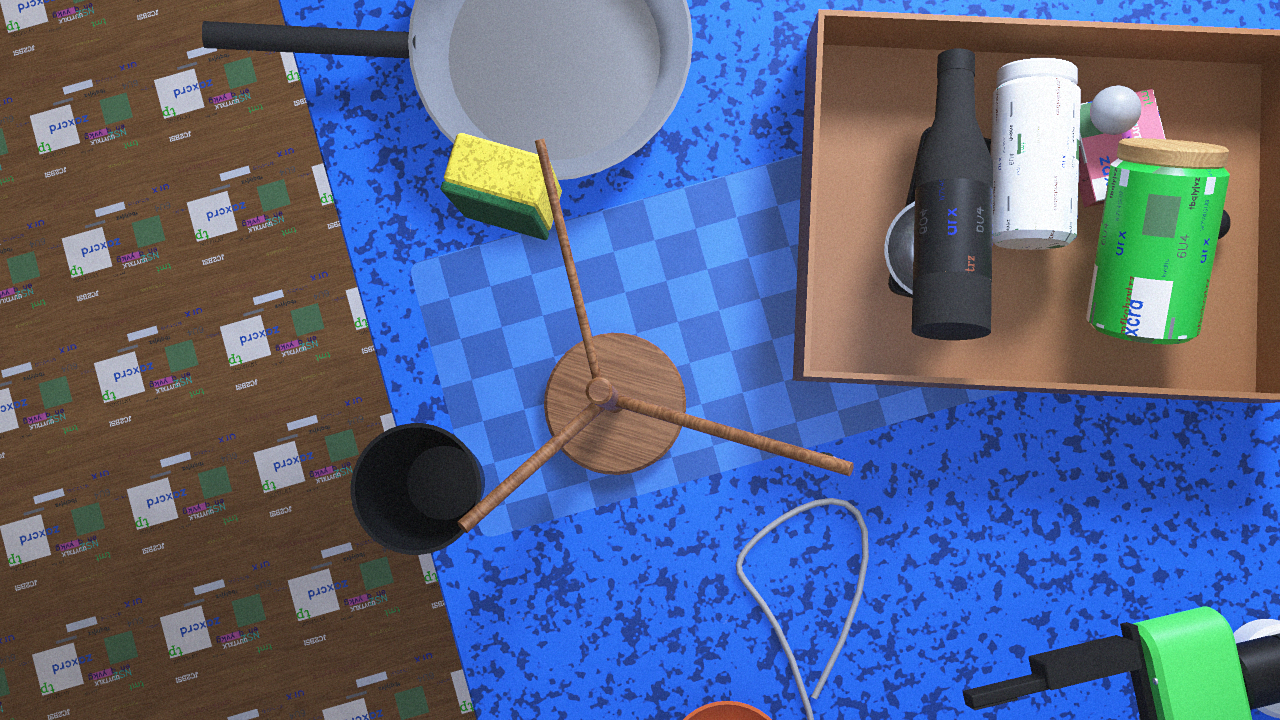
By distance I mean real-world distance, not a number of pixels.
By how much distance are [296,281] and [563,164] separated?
1027 millimetres

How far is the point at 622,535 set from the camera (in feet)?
3.333

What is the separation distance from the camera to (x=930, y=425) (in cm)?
101.9

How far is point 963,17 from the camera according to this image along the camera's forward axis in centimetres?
96.4

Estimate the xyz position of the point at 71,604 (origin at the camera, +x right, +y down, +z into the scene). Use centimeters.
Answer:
(-90.8, 39.0, 189.2)

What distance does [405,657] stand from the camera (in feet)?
6.169

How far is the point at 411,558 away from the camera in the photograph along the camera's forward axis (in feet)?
6.201

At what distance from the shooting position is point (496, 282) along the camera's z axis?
1031 millimetres

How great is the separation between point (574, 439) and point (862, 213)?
31.6 cm

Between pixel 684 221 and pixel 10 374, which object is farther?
pixel 10 374

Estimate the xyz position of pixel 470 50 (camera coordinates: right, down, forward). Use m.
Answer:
(-0.149, -0.272, 1.040)

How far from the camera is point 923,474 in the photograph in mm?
1016

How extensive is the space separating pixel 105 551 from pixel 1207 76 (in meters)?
1.696

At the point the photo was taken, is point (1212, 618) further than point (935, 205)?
No

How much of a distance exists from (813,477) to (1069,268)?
285 millimetres

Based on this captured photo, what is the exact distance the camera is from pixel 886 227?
3.368 feet

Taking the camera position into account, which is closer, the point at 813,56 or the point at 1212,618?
the point at 1212,618
